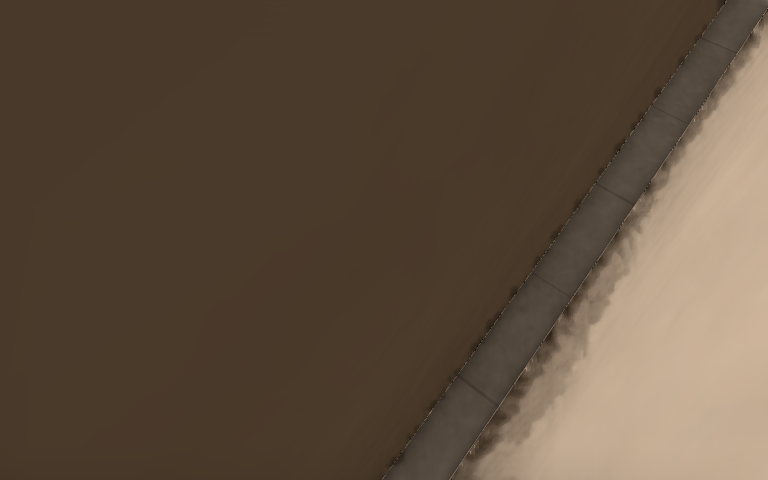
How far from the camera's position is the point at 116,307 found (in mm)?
86

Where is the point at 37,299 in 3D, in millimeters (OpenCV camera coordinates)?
(-49, 8, 71)

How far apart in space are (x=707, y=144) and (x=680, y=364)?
2.167 ft

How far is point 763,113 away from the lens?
49.7cm

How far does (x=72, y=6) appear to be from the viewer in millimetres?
53

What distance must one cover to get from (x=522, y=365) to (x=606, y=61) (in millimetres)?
1066

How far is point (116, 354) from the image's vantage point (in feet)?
0.305

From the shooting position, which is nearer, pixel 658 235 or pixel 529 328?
pixel 658 235

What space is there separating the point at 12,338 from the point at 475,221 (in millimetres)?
260

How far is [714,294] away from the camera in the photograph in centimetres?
27.5

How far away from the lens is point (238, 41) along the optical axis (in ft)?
0.243

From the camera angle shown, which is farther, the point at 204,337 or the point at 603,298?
the point at 603,298

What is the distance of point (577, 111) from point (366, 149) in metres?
0.313

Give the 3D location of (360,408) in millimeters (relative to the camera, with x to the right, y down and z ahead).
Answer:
(-17, 120, 355)

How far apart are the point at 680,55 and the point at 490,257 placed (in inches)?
46.12

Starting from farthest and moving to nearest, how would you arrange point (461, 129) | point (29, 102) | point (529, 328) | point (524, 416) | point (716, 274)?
point (529, 328), point (524, 416), point (716, 274), point (461, 129), point (29, 102)

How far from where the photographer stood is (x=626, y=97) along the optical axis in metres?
0.683

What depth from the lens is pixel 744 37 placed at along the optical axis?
5.602ft

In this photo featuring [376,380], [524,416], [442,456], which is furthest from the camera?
[442,456]

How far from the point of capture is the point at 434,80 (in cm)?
13.9

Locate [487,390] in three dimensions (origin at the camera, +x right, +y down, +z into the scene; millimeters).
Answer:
(266, 387, 1286)

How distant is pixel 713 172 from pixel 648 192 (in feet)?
2.730

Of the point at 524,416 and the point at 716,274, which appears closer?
the point at 716,274
